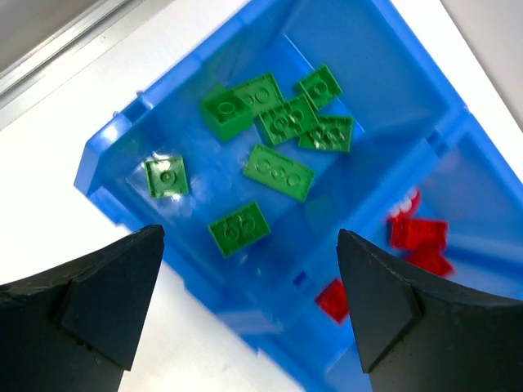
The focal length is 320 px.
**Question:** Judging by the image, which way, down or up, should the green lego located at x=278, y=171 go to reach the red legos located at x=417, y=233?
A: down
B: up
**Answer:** A

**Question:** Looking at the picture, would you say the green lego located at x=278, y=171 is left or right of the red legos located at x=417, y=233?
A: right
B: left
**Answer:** B

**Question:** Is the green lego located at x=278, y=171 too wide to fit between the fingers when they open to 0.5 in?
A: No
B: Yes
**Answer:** B

